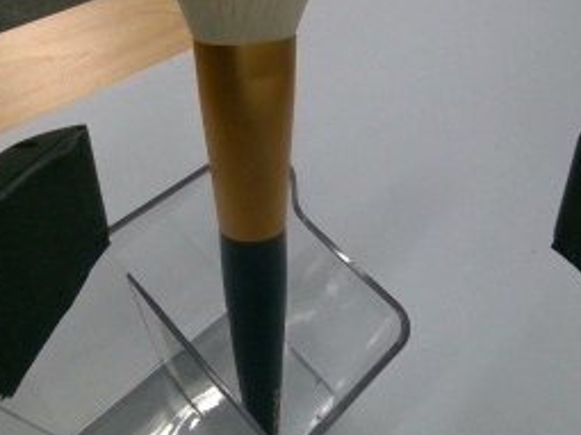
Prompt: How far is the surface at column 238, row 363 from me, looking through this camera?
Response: 5.5 inches

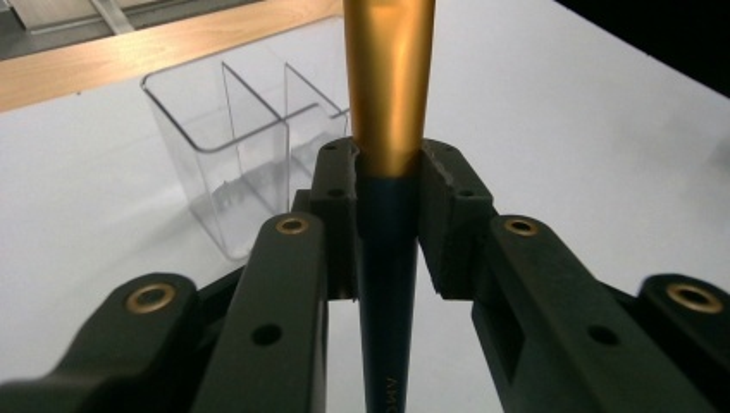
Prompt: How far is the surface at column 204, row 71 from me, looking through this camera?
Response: 7.8 inches

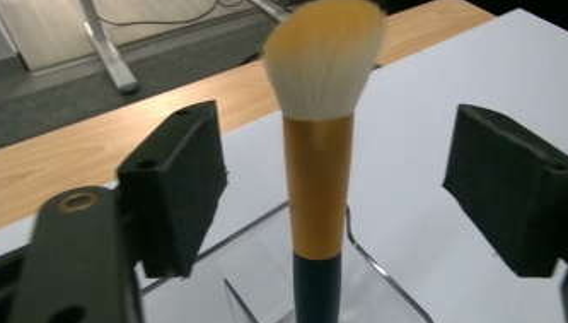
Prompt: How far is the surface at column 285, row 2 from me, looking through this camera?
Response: 71.4 inches

